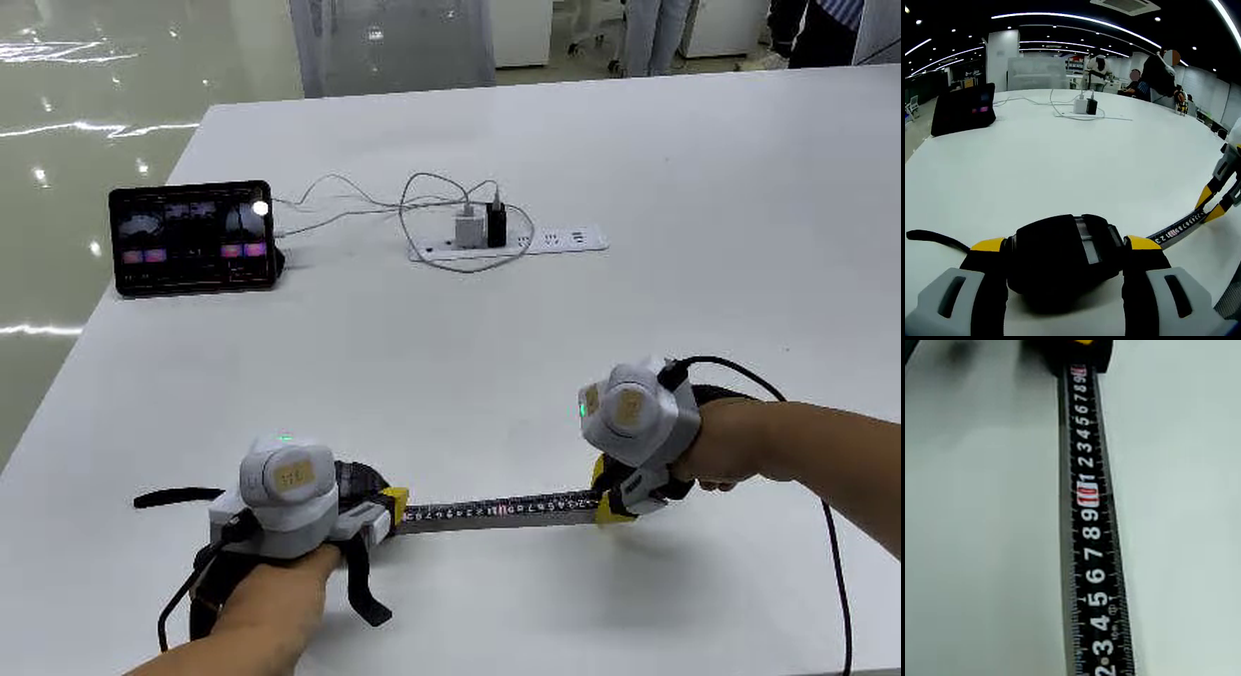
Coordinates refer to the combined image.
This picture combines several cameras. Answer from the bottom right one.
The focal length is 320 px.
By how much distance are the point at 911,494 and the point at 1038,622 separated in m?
0.107

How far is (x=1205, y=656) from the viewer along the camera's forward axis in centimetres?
12.1

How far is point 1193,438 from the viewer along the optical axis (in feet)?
0.567

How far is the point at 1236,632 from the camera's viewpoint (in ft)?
0.406

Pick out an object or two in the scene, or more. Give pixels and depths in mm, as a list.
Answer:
- blade [1089,550]: 132 mm

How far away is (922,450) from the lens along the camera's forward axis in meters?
0.190

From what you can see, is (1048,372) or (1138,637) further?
(1048,372)

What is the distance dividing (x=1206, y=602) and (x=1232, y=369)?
16.8 centimetres

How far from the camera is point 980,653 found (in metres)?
0.132

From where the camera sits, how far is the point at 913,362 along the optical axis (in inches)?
9.61

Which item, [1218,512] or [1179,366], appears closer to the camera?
[1218,512]

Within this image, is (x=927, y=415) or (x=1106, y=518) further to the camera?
(x=927, y=415)

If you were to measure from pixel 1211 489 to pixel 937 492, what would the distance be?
150 mm

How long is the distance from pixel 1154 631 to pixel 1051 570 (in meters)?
0.054

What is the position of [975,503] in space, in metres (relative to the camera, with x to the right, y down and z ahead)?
(-0.052, -0.003, 0.167)

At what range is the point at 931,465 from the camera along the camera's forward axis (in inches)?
7.23

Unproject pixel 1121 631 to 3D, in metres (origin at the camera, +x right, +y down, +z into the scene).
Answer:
(0.018, 0.046, 0.114)

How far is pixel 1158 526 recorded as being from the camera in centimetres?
15.1
